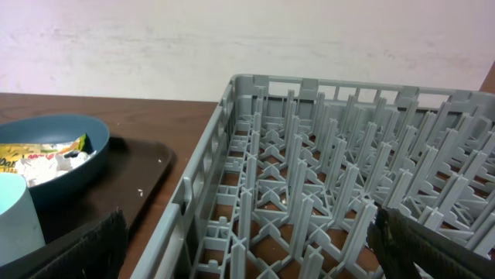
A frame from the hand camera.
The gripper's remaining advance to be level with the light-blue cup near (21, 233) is 9 cm.
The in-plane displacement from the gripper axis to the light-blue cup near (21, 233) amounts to 20 cm to the left and 9 cm down.
